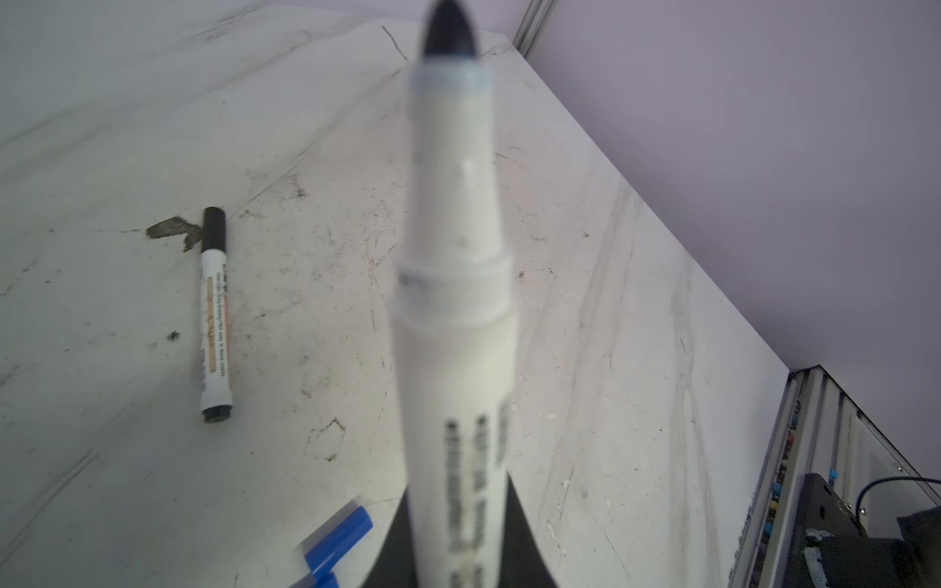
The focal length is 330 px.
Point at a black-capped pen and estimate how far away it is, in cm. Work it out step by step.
Pixel: (214, 315)
Edge pixels: (216, 207), (216, 421)
Span in pixels = 421 - 207 = 214 px
Actual span ≈ 13.7 cm
Depth = focal length * actual span / span in pixels = 330 * 13.7 / 214 = 21.1 cm
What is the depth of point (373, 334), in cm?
24.8
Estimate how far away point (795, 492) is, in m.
0.358
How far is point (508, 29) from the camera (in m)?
0.629
